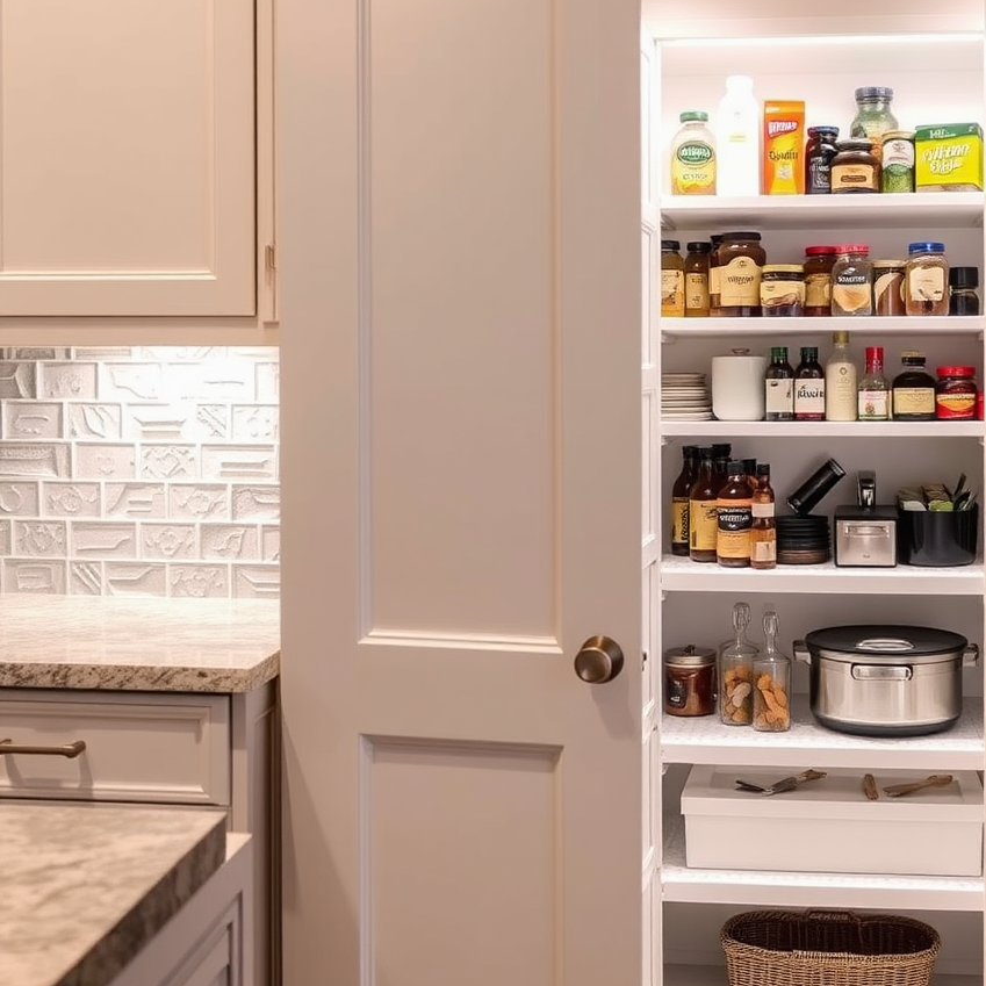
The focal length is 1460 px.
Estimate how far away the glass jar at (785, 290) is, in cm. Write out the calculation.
Edges: (781, 263), (781, 316)
Real size ≈ 11.6 cm
Size in the image = 316 − 263 = 53 px
Depth = focal length × real size / size in the image = 1460 × 11.6 / 53 = 319.5 cm
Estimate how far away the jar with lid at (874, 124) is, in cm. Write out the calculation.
Edges: (889, 87), (879, 164)
Real size ≈ 17.1 cm
Size in the image = √((889 − 879)² + (164 − 87)²) = 78 px
Depth = focal length × real size / size in the image = 1460 × 17.1 / 78 = 320.1 cm
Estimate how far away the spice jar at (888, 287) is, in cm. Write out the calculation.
Edges: (889, 259), (888, 316)
Real size ≈ 12.4 cm
Size in the image = √((889 − 888)² + (316 − 259)²) = 57 px
Depth = focal length × real size / size in the image = 1460 × 12.4 / 57 = 317.6 cm
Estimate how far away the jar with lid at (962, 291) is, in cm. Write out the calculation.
Edges: (964, 266), (964, 316)
Real size ≈ 10.7 cm
Size in the image = 316 − 266 = 50 px
Depth = focal length × real size / size in the image = 1460 × 10.7 / 50 = 312.4 cm
